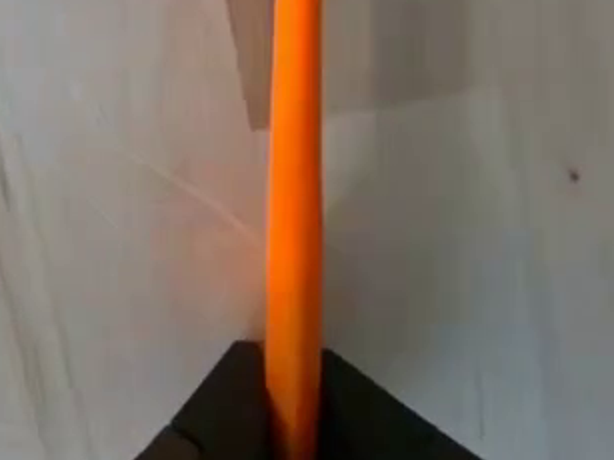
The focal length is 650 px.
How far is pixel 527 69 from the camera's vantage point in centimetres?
10.7

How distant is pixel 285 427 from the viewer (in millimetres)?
84

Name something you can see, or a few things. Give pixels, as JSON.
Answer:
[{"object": "orange spatula", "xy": [297, 169]}]

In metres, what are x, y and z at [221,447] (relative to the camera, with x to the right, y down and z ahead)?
(-0.009, 0.024, 0.069)

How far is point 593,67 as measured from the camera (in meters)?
0.109

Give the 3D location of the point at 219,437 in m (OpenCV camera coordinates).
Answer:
(-0.010, 0.023, 0.071)

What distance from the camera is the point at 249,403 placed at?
8.1cm

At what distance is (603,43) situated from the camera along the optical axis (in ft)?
0.356

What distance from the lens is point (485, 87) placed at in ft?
0.347

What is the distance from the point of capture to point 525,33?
0.106 metres

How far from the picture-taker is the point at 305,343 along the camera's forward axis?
0.282ft
